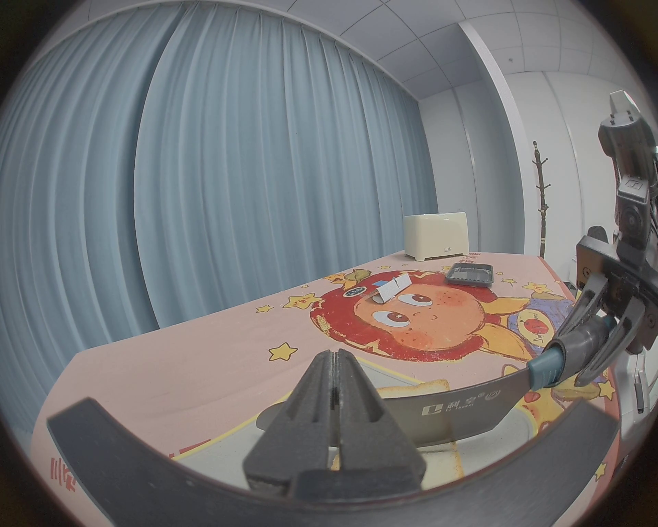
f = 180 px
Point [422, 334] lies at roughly 8.0 inches from the camera.
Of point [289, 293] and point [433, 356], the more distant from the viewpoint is point [289, 293].
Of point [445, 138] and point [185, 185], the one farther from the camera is point [445, 138].
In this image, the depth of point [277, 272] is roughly 36.5 inches.
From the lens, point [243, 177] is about 31.0 inches away.
